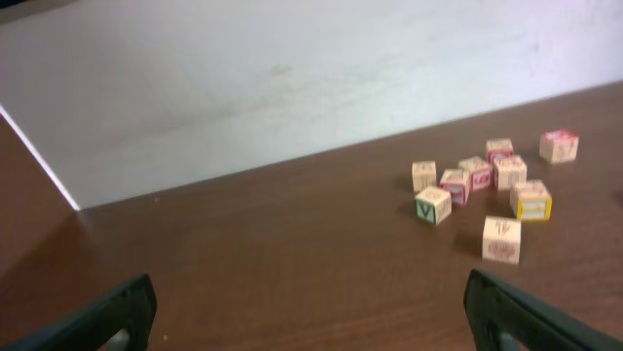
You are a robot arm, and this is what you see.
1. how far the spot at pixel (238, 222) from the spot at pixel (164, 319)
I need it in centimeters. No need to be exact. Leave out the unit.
17
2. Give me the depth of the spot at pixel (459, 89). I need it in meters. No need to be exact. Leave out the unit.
0.59
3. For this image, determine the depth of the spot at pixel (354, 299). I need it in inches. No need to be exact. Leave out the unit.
12
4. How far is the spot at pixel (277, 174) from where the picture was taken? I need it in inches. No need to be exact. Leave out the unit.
24
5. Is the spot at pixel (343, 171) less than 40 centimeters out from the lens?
No
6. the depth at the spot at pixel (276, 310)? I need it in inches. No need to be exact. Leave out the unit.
13
